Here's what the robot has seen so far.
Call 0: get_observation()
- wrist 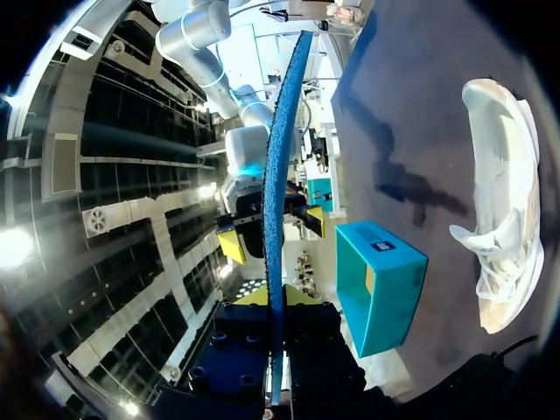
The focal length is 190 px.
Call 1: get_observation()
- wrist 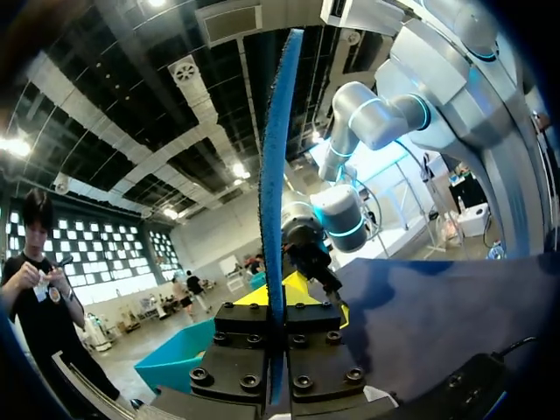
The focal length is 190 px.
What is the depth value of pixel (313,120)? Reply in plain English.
It's about 22.2 ft away.
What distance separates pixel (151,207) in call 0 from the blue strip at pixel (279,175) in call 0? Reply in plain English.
Estimated: 18.3 ft.
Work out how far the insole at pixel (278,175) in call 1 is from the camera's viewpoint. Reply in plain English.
0.2 ft, roughly.
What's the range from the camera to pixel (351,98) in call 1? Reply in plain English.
Looks like 1.2 ft.
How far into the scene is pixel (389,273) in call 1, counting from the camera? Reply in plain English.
It's about 1.8 ft away.
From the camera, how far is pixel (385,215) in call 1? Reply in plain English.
I'd estimate 11.6 ft.
